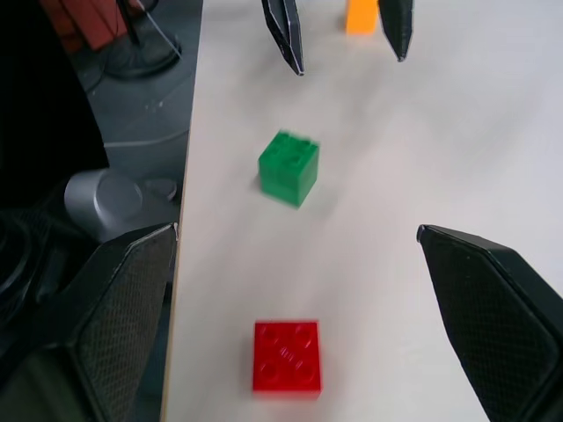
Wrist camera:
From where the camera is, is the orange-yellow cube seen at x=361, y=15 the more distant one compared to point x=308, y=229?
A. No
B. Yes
B
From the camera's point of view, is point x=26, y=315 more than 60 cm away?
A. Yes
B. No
B
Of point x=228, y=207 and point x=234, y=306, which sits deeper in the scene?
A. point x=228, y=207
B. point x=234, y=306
A
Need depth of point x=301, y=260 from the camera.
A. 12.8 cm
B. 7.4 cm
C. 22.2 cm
C
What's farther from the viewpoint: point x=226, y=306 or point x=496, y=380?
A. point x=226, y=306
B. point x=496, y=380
A
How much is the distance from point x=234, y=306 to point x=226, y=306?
0.5 cm.
